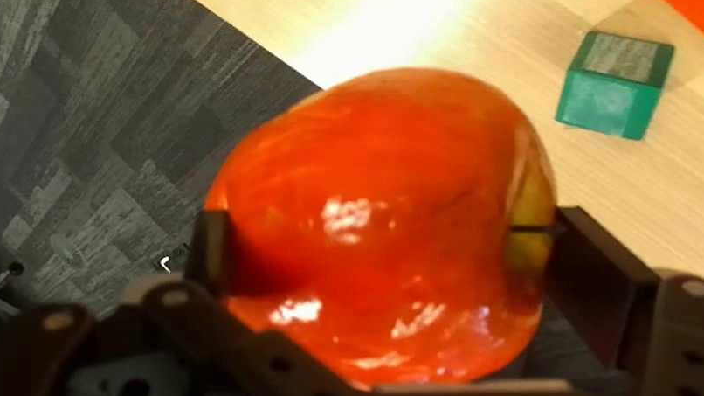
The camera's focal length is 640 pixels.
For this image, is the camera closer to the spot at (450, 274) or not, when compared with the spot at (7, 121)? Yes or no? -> yes
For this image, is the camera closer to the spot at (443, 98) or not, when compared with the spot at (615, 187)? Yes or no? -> yes
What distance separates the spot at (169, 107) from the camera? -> 179 centimetres
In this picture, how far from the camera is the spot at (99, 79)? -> 185 centimetres
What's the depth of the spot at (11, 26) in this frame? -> 188 centimetres
